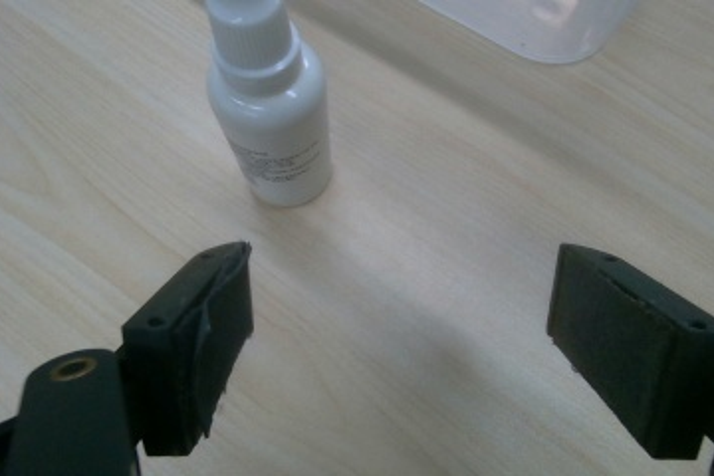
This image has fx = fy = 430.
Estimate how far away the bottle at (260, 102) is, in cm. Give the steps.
Physical size ≈ 2.9 cm
Opposite edges: (212, 106), (326, 99)
Size in the image = sqrt((326 - 212)^2 + (106 - 99)^2) = 114 px
Distance from the camera = focal length * physical size / size in the image = 430 * 2.9 / 114 = 10.9 cm
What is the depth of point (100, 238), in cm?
14.7
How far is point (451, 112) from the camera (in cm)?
16.6
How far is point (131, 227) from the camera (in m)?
0.148
